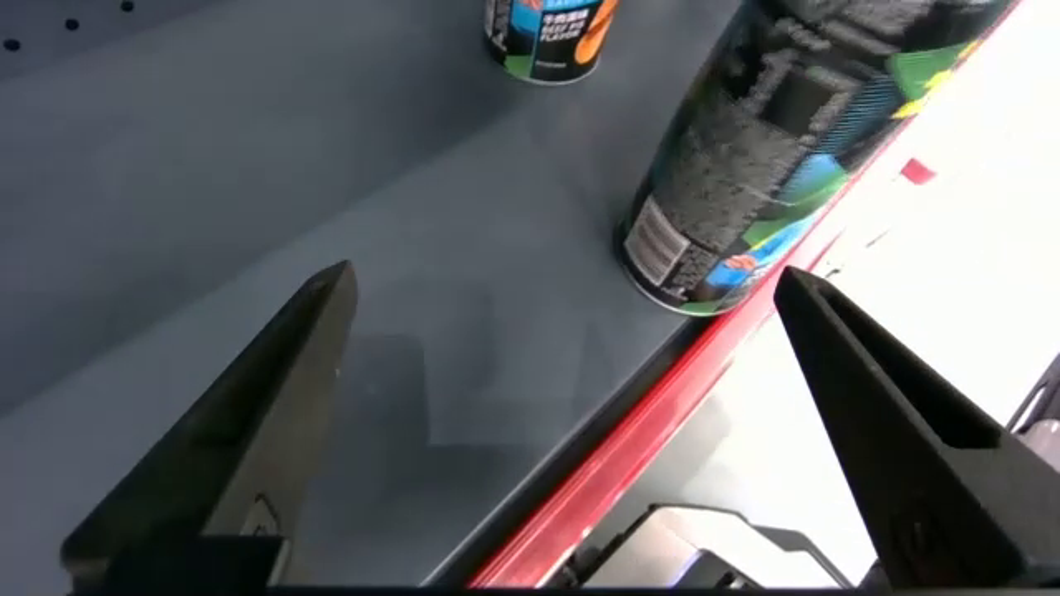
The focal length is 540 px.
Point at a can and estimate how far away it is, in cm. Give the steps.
Location: (547, 33)
Endpoints: (487, 42), (603, 42)
Apparent span = 603 - 487 = 116 px
Physical span ≈ 6.1 cm
Depth = focal length * physical span / apparent span = 540 * 6.1 / 116 = 28.4 cm
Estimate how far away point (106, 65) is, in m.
0.256
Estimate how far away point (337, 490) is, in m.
0.183
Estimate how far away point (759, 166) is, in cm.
16.0
